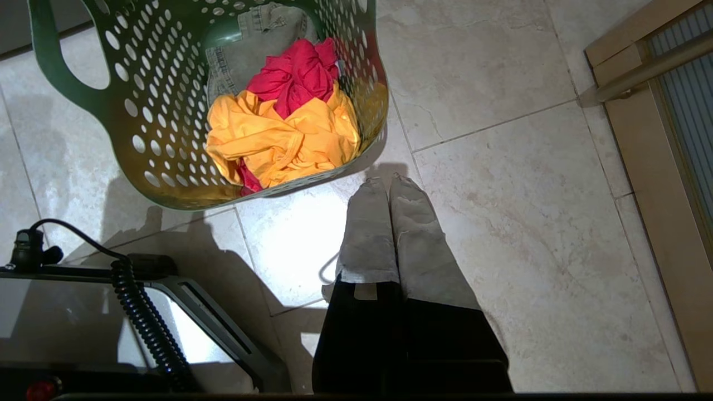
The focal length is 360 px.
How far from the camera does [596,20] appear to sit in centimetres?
68.8

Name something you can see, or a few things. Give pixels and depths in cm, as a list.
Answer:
- basket [73, 89]: 32.1 cm

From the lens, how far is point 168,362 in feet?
1.249

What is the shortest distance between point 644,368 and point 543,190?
0.387m

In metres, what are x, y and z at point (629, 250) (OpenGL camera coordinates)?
(0.511, -0.097, -0.676)

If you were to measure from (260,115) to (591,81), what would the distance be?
0.612 meters

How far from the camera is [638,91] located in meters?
0.600

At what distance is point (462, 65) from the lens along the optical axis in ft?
2.232

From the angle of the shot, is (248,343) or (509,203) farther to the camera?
(509,203)

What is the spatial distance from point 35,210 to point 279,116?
1.669 feet

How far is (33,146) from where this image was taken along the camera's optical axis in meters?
0.659

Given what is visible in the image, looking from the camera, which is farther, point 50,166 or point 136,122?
point 50,166

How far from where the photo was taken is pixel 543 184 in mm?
674

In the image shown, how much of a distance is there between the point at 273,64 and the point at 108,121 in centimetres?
27.0

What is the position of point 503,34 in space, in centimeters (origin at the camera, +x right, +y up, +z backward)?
(27.5, 31.2, -68.4)

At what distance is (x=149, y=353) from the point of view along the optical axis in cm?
39.5

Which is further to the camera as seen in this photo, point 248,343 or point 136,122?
point 248,343

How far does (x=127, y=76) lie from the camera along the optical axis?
1.299 feet
